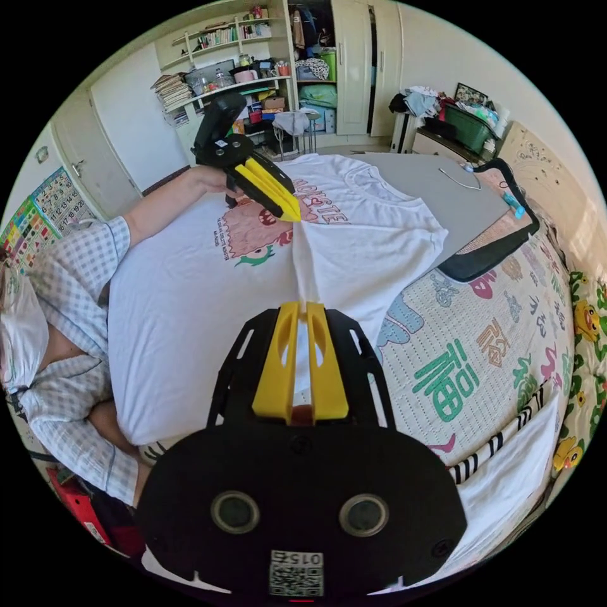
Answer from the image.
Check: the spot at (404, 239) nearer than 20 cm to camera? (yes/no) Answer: No.
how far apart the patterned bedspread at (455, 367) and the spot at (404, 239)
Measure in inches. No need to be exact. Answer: 9 in.
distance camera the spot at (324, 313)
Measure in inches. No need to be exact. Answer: 4 in.
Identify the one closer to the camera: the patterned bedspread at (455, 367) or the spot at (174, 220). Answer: The patterned bedspread at (455, 367).
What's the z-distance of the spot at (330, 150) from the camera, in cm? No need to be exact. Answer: 158 cm.
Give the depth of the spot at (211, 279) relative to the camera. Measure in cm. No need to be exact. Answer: 27 cm.
